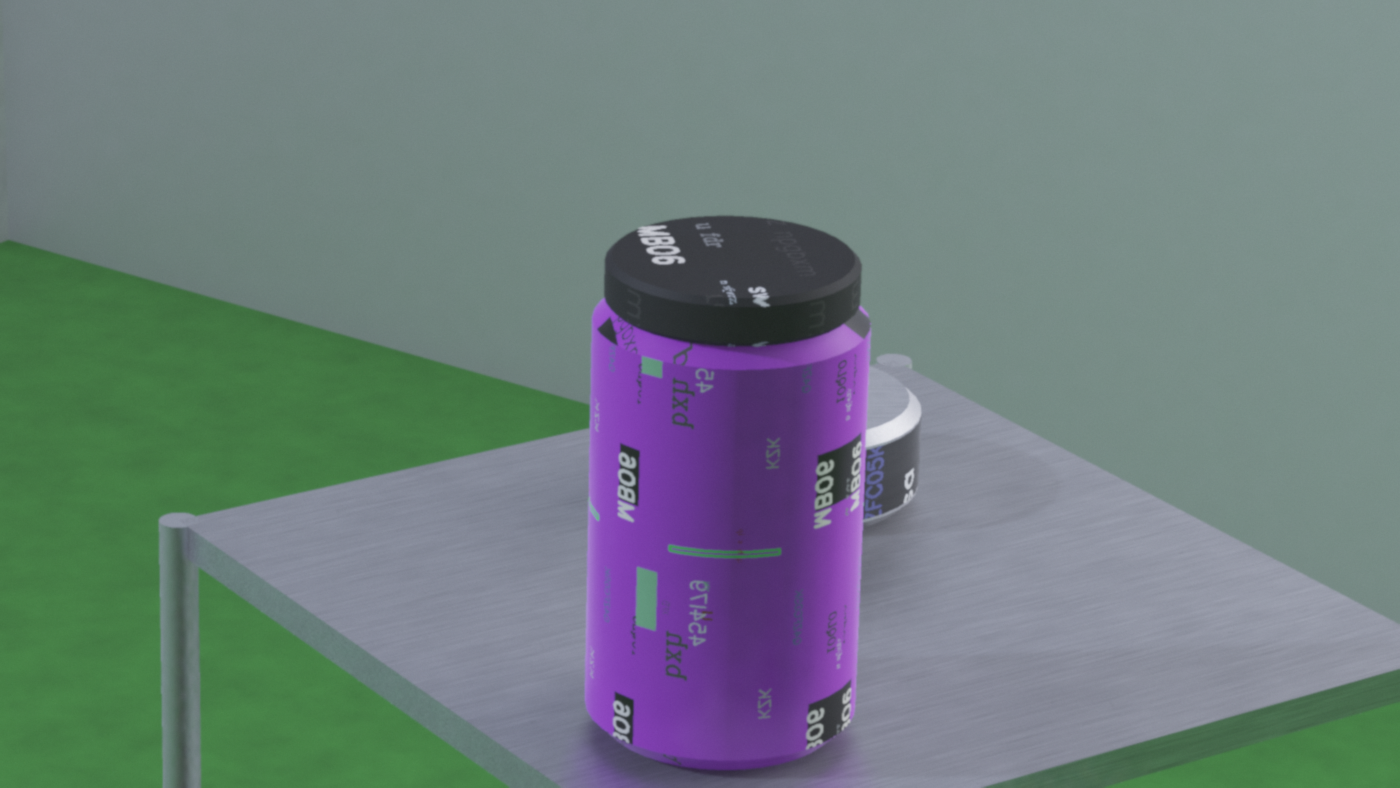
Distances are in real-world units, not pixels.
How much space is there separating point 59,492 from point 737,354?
3.436 m

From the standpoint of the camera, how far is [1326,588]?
62.72 inches

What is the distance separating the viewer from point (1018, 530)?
1632mm

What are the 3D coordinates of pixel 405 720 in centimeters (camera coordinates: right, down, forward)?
(-26.0, 28.8, 431.3)

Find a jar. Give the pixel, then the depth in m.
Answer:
[726,491], 1.415 m

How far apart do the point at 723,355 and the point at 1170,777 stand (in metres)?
2.891

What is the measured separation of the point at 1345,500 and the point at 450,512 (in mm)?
2982

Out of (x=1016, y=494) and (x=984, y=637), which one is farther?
(x=1016, y=494)

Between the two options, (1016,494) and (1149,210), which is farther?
(1149,210)

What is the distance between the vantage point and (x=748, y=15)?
15.661 ft

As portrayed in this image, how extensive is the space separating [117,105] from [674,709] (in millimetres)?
3927

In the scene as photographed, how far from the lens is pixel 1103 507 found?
165.2 centimetres

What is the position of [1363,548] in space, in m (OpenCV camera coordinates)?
(0.616, 0.143, 4.540)

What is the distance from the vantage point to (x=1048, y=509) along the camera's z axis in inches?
64.93

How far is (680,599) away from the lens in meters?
1.430

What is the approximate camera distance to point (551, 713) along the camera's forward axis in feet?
4.883

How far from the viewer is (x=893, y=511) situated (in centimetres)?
163.3

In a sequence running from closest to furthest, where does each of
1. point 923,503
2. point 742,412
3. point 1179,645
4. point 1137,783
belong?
1. point 742,412
2. point 1179,645
3. point 923,503
4. point 1137,783
